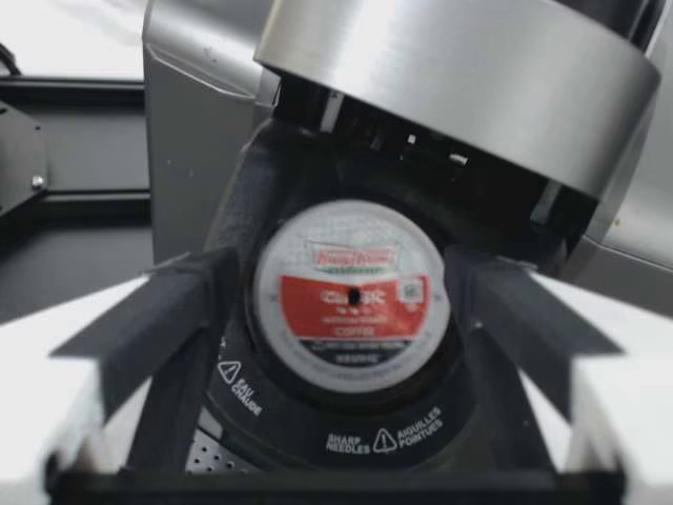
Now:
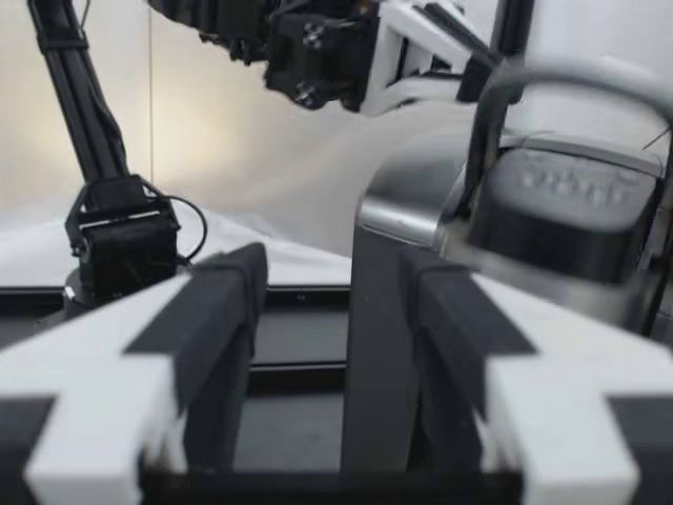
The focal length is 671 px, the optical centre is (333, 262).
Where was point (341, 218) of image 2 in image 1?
out of view
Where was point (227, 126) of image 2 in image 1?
out of view
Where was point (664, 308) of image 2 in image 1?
[592, 232]
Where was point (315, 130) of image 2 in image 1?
out of view
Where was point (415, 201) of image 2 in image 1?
[237, 20]
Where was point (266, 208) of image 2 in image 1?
out of view
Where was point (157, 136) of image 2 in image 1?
out of view
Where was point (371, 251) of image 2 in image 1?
[169, 97]
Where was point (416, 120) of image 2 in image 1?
out of view
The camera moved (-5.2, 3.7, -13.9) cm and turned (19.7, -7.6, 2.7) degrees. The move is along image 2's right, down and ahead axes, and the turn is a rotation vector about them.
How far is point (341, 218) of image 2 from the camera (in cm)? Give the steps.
In image 1: out of view, so can't triangulate
Depth ≈ 99.8 cm
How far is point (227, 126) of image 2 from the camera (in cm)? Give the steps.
In image 1: out of view, so can't triangulate
Depth ≈ 98.0 cm
